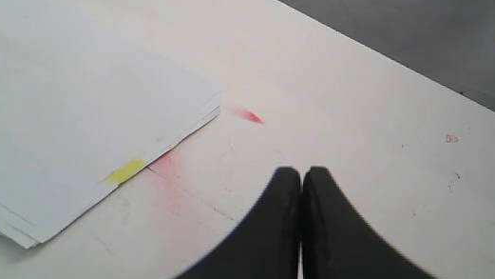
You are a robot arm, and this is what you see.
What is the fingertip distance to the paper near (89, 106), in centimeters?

approx 30.8 centimeters

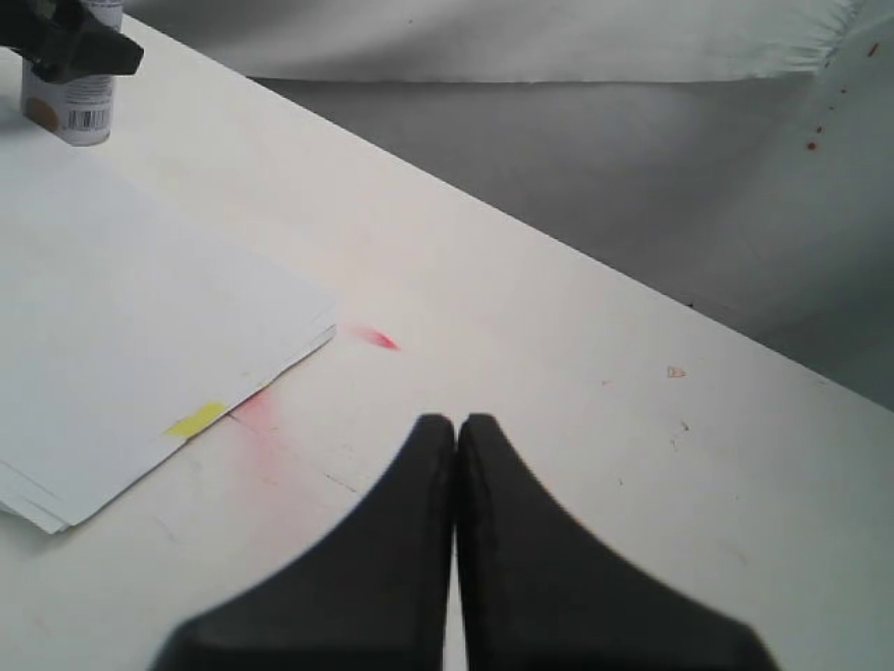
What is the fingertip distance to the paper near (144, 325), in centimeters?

approx 30.7 centimeters

